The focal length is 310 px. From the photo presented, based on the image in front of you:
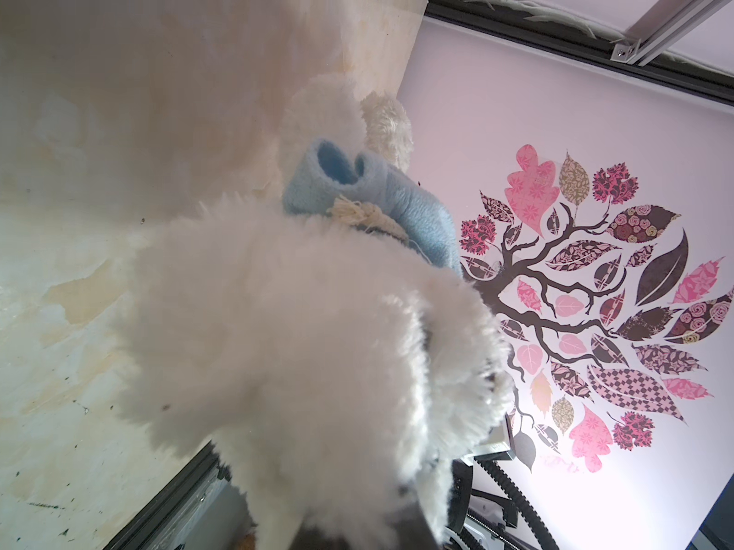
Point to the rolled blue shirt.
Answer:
(390, 200)

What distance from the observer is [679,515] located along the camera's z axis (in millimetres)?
728

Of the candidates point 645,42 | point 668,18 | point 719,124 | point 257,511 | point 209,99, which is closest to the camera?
point 257,511

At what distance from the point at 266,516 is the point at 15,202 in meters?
0.138

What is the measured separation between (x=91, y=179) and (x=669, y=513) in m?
1.135

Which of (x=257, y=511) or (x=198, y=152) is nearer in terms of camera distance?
(x=257, y=511)

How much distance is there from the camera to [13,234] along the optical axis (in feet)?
0.372

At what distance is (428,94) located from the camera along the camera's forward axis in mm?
688

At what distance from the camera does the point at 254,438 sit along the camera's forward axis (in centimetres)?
7.2

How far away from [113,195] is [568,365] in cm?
84.7

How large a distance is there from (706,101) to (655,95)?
84 mm

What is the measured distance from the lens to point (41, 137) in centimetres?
11.0

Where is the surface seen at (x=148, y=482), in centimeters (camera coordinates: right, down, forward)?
(-19.2, 17.1, 27.3)

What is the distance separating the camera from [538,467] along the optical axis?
0.764m

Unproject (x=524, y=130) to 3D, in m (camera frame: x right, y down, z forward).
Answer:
(0.342, -0.294, 0.668)

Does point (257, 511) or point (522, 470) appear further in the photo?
point (522, 470)

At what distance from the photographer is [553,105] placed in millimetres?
653

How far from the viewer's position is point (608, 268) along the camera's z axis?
0.679 meters
